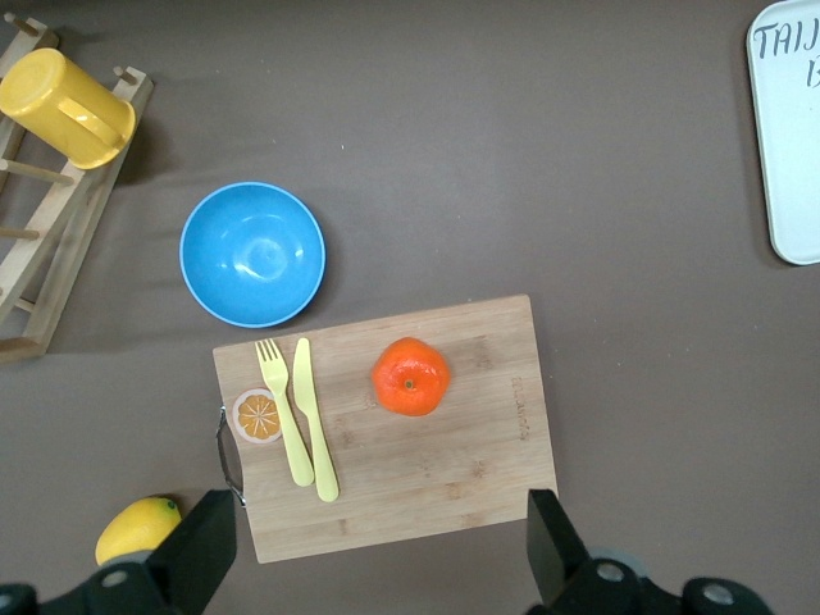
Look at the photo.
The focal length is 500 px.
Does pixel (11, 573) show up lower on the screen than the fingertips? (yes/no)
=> Yes
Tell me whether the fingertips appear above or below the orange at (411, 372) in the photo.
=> Below
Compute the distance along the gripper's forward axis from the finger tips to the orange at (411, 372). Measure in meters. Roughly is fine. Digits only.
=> 0.29
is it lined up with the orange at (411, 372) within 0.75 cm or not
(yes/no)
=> No
